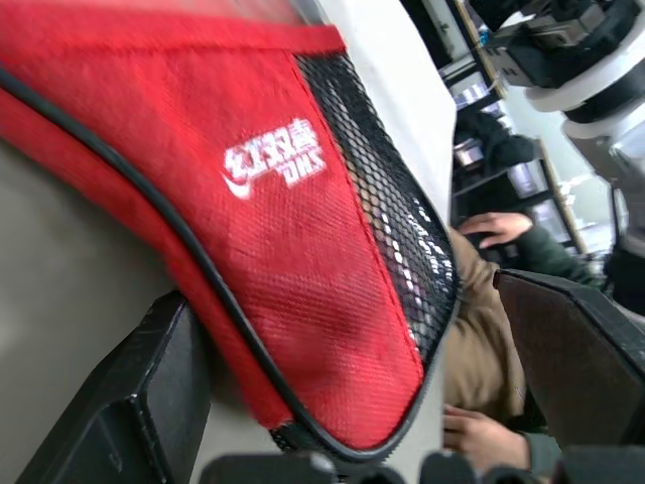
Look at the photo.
### What's the difference between how far the white logo @ (274, 166) is and how far the spot at (559, 433) is from the camera? A rough figure will do.
29 millimetres

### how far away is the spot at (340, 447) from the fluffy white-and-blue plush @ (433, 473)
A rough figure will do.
The camera can't see the fluffy white-and-blue plush from here.

